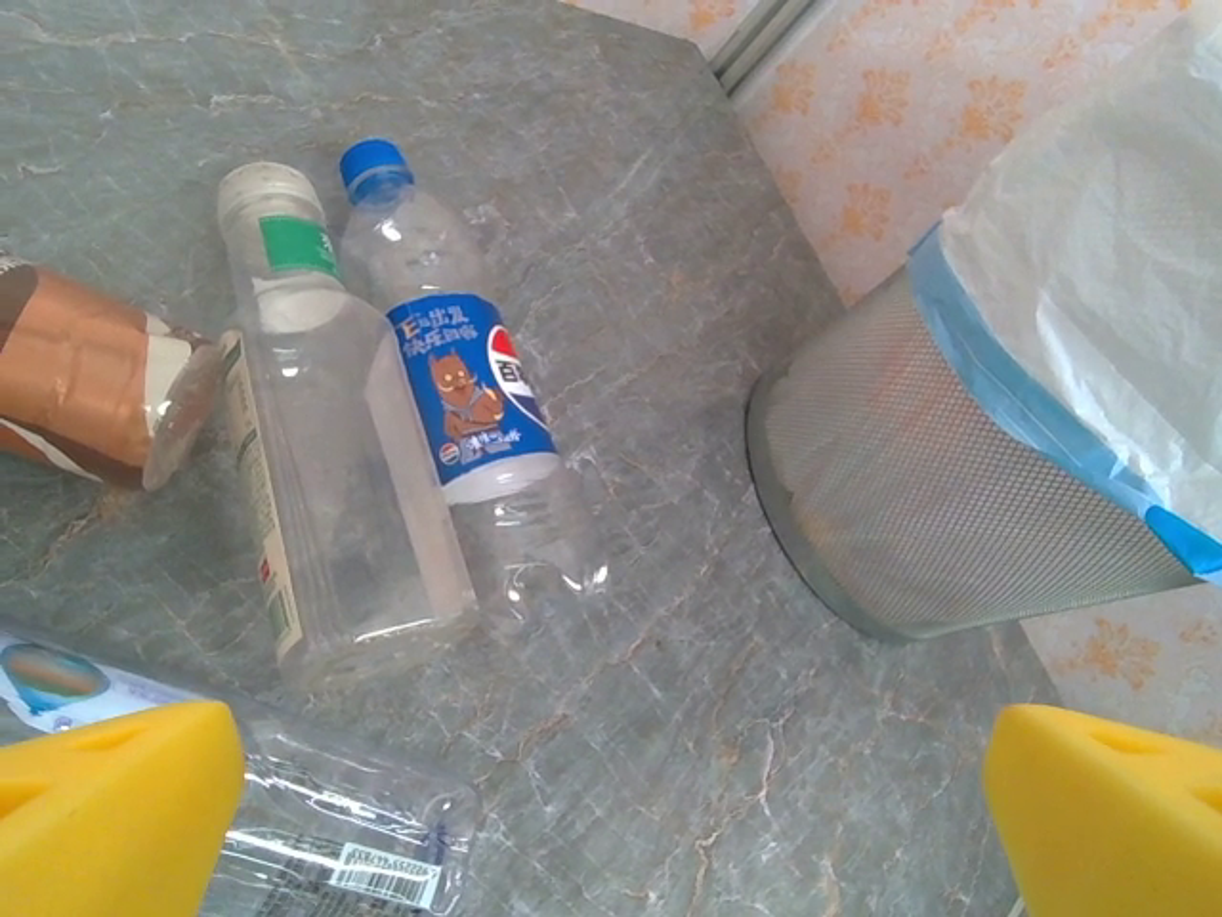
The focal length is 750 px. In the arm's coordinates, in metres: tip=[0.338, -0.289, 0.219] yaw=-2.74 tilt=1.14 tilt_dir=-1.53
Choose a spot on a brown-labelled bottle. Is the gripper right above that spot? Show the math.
Brown-labelled bottle: pixel (86, 373)
Going straight down, the gripper lands at: (273, 840)
Error right in the picture ~ -0.081 m
Error up in the picture ~ 0.114 m
Picture right, in the arm's axes = (cos(yaw), sin(yaw)) = (cos(-2.74), sin(-2.74)) = (-0.920, -0.391)
Picture up, in the arm's axes = (-sin(yaw), cos(yaw)) = (0.391, -0.920)
Move = error right * picture right + error up * picture up = -0.081 * (-0.920, -0.391) + 0.114 * (0.391, -0.920) = (0.119, -0.073) m
Goal = tip + move = (0.338, -0.289) + (0.119, -0.073) = (0.457, -0.362) m
Distance to move = sqrt(0.119**2 + (-0.073)**2) = 0.140 m
Lined up (within 0.02 m)? 0.140 >= 0.02, so no
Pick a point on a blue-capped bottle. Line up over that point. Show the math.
Blue-capped bottle: pixel (468, 409)
Going straight down, the gripper lands at: (273, 840)
Error right in the picture ~ 0.038 m
Error up in the picture ~ 0.154 m
Picture right, in the arm's axes = (cos(yaw), sin(yaw)) = (cos(-2.74), sin(-2.74)) = (-0.920, -0.391)
Picture up, in the arm's axes = (-sin(yaw), cos(yaw)) = (0.391, -0.920)
Move = error right * picture right + error up * picture up = 0.038 * (-0.920, -0.391) + 0.154 * (0.391, -0.920) = (0.025, -0.157) m
Goal = tip + move = (0.338, -0.289) + (0.025, -0.157) = (0.363, -0.446) m
Distance to move = sqrt(0.025**2 + (-0.157)**2) = 0.159 m
Already lined up (within 0.02 m)? 0.159 >= 0.02, so no
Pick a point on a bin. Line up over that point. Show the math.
Bin: pixel (955, 497)
Going straight down, the gripper lands at: (273, 840)
Error right in the picture ~ 0.274 m
Error up in the picture ~ 0.162 m
Picture right, in the arm's axes = (cos(yaw), sin(yaw)) = (cos(-2.74), sin(-2.74)) = (-0.920, -0.391)
Picture up, in the arm's axes = (-sin(yaw), cos(yaw)) = (0.391, -0.920)
Move = error right * picture right + error up * picture up = 0.274 * (-0.920, -0.391) + 0.162 * (0.391, -0.920) = (-0.189, -0.256) m
Goal = tip + move = (0.338, -0.289) + (-0.189, -0.256) = (0.149, -0.545) m
Distance to move = sqrt((-0.189)**2 + (-0.256)**2) = 0.318 m
Already lined up (within 0.02 m)? 0.318 >= 0.02, so no
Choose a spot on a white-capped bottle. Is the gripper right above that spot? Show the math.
White-capped bottle: pixel (327, 461)
Going straight down, the gripper lands at: (273, 840)
Error right in the picture ~ -0.010 m (measured parallel to the ground, though from here the point appears right of the landing spot)
Error up in the picture ~ 0.111 m
Picture right, in the arm's axes = (cos(yaw), sin(yaw)) = (cos(-2.74), sin(-2.74)) = (-0.920, -0.391)
Picture up, in the arm's axes = (-sin(yaw), cos(yaw)) = (0.391, -0.920)
Move = error right * picture right + error up * picture up = -0.010 * (-0.920, -0.391) + 0.111 * (0.391, -0.920) = (0.053, -0.098) m
Goal = tip + move = (0.338, -0.289) + (0.053, -0.098) = (0.391, -0.387) m
Distance to move = sqrt(0.053**2 + (-0.098)**2) = 0.111 m
Lined up (within 0.02 m)? 0.111 >= 0.02, so no
